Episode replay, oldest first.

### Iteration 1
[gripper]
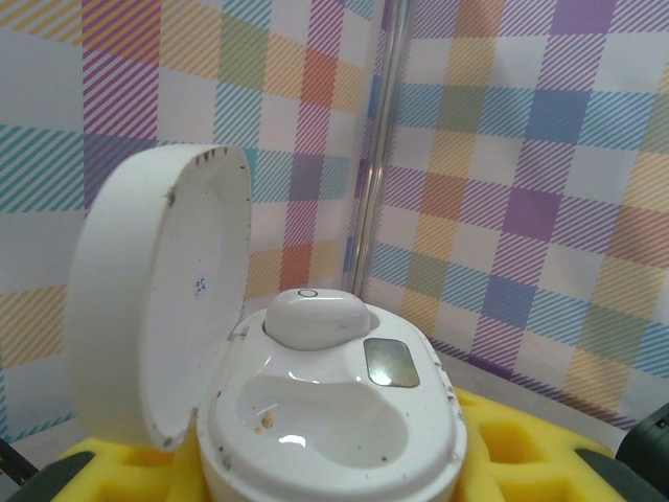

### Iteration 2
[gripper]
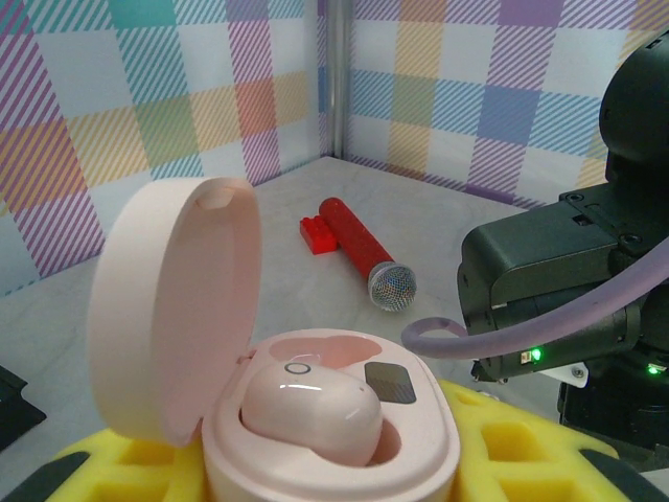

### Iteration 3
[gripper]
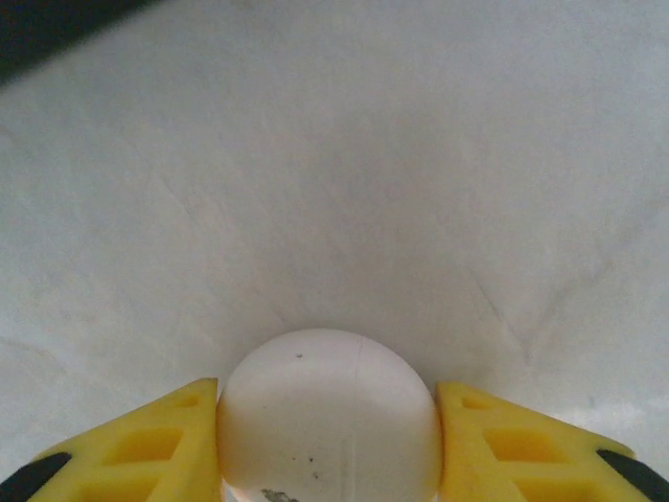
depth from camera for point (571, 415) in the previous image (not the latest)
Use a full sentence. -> Point (571, 415) in the previous image (not the latest) has a depth from the camera of 23.0 centimetres.
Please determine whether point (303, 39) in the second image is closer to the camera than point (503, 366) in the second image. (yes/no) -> no
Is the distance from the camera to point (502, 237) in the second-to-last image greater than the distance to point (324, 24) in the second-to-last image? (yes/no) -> no
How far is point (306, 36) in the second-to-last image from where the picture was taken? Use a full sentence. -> Point (306, 36) in the second-to-last image lies at roughly 74.9 centimetres from the camera.
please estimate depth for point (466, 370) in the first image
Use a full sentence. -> The distance from the camera to point (466, 370) in the first image comes out to 75.7 centimetres.
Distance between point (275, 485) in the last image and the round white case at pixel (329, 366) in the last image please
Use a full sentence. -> The direct distance between point (275, 485) in the last image and the round white case at pixel (329, 366) in the last image works out to 2.4 centimetres.
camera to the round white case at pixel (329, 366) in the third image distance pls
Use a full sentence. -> The round white case at pixel (329, 366) in the third image has a depth from the camera of 7.4 centimetres.
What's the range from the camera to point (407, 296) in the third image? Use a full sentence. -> From where the picture was taken, point (407, 296) in the third image is about 9.3 centimetres away.
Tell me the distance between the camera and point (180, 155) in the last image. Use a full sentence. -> Point (180, 155) in the last image has a depth from the camera of 9.1 centimetres.
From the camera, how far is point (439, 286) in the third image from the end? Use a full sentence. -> From the lens, point (439, 286) in the third image from the end is about 88.8 centimetres away.
